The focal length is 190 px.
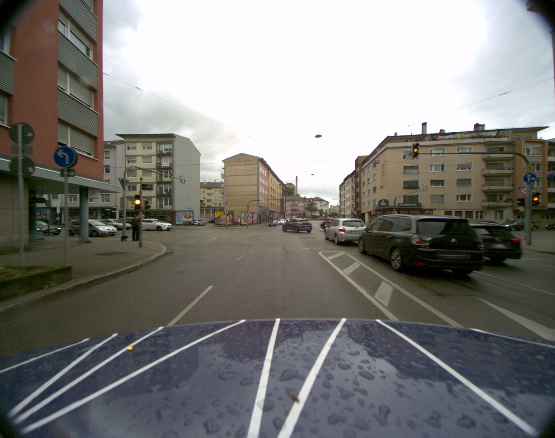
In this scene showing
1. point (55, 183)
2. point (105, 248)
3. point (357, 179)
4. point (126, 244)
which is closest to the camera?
point (55, 183)

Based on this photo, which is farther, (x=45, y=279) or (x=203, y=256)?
(x=203, y=256)

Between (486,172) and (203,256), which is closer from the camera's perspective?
(203,256)

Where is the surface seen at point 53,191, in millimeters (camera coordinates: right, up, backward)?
(-13320, 1744, -11554)

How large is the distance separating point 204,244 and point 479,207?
4635cm

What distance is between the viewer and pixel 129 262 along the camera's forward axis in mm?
7633

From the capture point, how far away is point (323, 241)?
1331 centimetres

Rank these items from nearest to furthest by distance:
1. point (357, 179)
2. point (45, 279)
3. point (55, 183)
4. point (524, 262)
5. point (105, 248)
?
1. point (45, 279)
2. point (524, 262)
3. point (55, 183)
4. point (105, 248)
5. point (357, 179)

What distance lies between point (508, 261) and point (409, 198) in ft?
119

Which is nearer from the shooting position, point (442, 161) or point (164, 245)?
point (164, 245)

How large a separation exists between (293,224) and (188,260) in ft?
43.6

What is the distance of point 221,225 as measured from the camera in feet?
125

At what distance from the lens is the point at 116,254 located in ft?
29.8

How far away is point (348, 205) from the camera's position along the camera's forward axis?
230 ft

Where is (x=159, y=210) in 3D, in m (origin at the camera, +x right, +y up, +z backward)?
(-23.67, 2.05, -38.86)

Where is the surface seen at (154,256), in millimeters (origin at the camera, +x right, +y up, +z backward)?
(-5694, -1633, -8933)

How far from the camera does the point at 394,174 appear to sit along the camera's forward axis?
120 ft

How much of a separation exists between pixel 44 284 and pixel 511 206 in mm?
54881

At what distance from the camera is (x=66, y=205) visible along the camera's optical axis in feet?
128

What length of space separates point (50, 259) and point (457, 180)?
166 feet

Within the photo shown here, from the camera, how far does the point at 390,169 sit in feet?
120

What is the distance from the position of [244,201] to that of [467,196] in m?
47.5

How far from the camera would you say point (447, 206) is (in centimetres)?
3548
